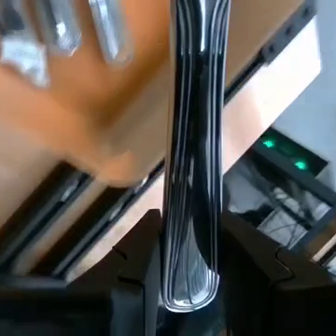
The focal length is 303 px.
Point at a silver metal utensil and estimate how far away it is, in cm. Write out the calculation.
Position in the image: (195, 148)
Opposite edges: (169, 155), (222, 157)
Apparent size = √((222 − 169)² + (157 − 155)²) = 53 px
True size ≈ 1.5 cm
Depth = focal length × true size / apparent size = 303 × 1.5 / 53 = 8.6 cm
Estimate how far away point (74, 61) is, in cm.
19.0
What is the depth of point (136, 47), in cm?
20.7
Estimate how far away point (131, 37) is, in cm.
20.1
